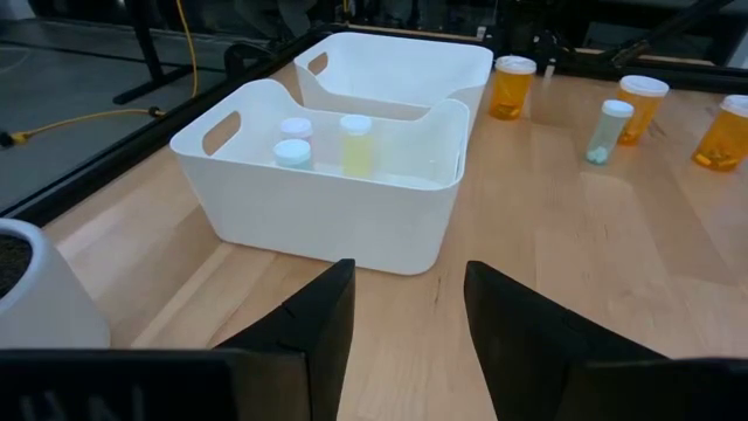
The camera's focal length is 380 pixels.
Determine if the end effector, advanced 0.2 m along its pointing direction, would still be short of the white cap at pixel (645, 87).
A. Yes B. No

A.

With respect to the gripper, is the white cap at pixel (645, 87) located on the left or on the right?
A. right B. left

A.

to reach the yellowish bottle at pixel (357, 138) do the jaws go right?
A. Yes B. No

B.

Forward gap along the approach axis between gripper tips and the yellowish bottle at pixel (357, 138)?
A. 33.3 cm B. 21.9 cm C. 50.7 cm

B.

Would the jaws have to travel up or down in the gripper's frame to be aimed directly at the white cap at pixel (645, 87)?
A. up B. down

A.

